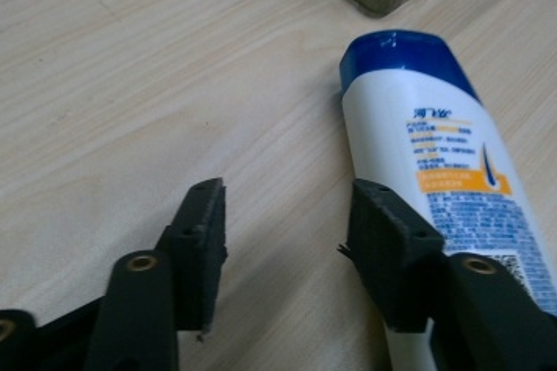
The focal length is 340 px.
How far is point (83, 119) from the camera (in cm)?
14.1
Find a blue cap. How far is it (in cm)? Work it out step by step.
Location: (410, 50)
Endpoints: (342, 59), (459, 66)
Size in pixels = √((459 - 342)² + (66 - 59)²) = 117 px
Actual size ≈ 4.5 cm
Depth = focal length × actual size / size in pixels = 340 × 4.5 / 117 = 13.1 cm
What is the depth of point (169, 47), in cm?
16.2
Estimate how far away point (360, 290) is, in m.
0.125
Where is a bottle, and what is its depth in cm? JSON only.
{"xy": [427, 146], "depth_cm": 11.0}
